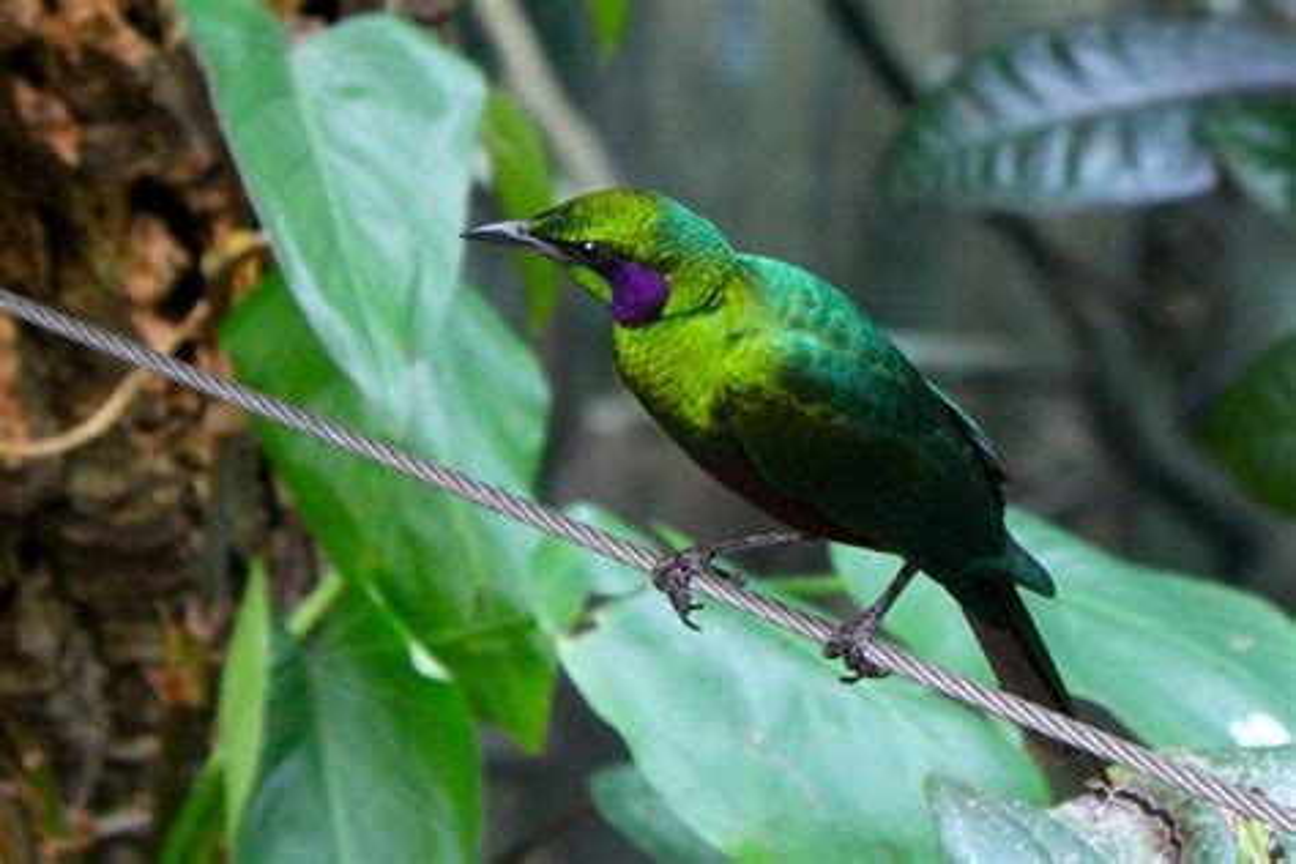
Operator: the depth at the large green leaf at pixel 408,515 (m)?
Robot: 1.012 meters
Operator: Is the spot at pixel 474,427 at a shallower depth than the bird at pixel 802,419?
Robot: no
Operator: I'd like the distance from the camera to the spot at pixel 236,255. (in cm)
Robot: 102.0 centimeters
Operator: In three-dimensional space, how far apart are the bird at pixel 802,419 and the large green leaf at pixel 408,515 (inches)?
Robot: 11.8 inches
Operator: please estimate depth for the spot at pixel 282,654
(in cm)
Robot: 102.4 centimeters
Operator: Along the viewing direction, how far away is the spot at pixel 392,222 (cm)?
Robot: 91.2 centimeters
